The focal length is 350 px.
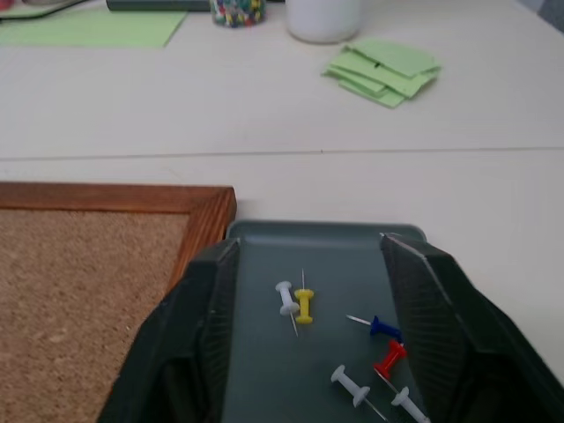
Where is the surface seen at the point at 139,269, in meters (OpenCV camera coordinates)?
(-0.060, 0.025, 0.149)

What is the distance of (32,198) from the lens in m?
0.178

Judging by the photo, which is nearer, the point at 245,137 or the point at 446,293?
the point at 446,293

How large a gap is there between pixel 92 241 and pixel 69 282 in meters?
0.022

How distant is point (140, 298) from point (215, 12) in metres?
0.324

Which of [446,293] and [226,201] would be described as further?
[226,201]

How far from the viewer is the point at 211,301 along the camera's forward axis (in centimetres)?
6.6

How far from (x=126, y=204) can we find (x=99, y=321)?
0.203 ft

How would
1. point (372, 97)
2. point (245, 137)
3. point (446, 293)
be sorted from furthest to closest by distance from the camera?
point (372, 97) → point (245, 137) → point (446, 293)

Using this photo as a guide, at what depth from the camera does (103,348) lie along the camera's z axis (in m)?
0.126

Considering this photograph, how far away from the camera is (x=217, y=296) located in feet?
0.229

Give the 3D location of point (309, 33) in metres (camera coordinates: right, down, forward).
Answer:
(0.031, -0.170, 0.326)

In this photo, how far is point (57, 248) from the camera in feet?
0.518

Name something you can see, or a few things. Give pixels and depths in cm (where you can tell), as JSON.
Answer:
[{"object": "tray", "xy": [265, 353]}, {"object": "yellow pushpin", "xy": [304, 305], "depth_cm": 14.5}]

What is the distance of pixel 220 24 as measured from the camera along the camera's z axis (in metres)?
0.358

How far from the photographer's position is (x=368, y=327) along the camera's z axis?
5.52 inches

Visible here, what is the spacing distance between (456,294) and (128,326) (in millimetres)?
117

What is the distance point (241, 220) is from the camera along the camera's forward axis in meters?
0.166
